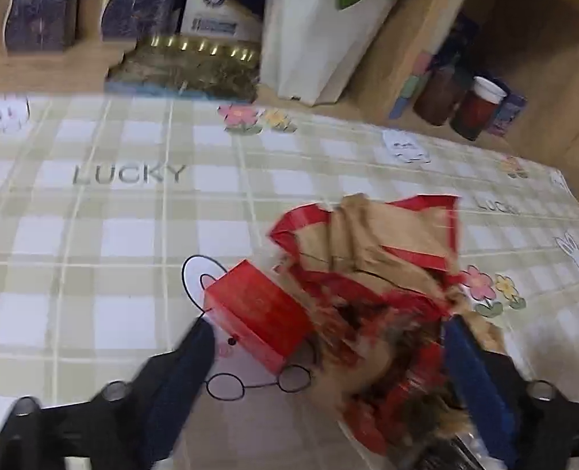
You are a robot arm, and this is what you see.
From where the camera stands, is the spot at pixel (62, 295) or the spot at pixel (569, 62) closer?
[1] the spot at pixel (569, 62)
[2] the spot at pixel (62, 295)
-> [2]
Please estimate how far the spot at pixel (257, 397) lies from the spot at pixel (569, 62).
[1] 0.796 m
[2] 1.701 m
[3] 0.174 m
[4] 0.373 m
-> [1]
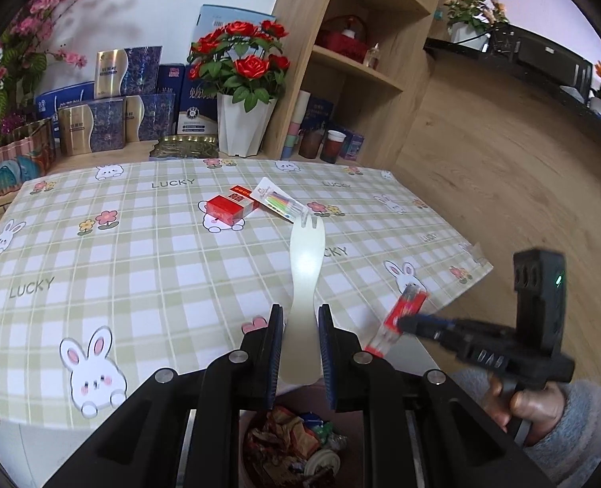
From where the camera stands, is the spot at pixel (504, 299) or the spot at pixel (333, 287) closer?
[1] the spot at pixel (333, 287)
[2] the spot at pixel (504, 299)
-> [1]
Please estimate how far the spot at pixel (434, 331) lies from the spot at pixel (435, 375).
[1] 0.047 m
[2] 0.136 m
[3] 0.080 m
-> [2]
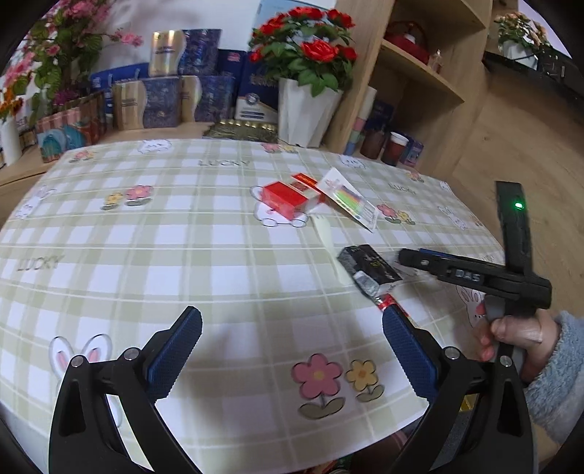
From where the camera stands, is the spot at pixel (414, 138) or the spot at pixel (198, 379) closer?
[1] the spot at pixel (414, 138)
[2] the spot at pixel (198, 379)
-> [2]
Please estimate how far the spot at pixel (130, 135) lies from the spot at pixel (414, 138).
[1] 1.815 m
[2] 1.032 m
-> [2]
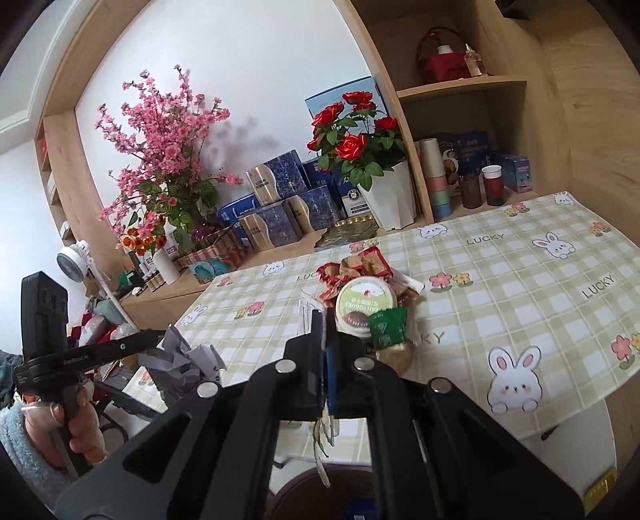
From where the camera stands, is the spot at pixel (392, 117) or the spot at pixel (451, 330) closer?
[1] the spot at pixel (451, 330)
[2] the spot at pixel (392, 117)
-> [1]
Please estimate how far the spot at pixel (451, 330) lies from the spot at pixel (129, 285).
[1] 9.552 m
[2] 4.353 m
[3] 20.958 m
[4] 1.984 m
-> [4]
